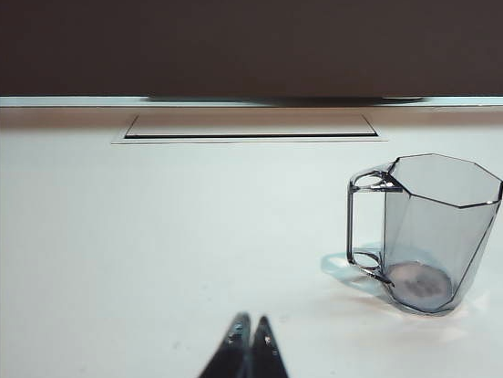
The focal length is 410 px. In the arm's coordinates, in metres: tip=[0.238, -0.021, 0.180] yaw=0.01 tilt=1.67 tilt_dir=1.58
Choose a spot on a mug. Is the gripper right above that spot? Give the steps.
Mug: at (432, 234)
Where the gripper would land: below the image
Gap right in the image ≈ 0.102 m
Gap up in the image ≈ 0.167 m
Image right, in the arm's axes = (cos(yaw), sin(yaw)) = (cos(0.01), sin(0.01)) = (1.000, 0.010)
Image up, in the arm's axes = (-sin(yaw), cos(yaw)) = (-0.010, 1.000)
Move = gap right × image right + gap up × image up = 0.102 × (1.000, 0.010) + 0.167 × (-0.010, 1.000) = (0.100, 0.168) m
Target = tip + move = (0.238, -0.021) + (0.100, 0.168) = (0.338, 0.147) m
Distance to move = √(0.100² + 0.168²) = 0.196 m
Lined up (within 0.02 m)? 0.196 ≥ 0.02, so no
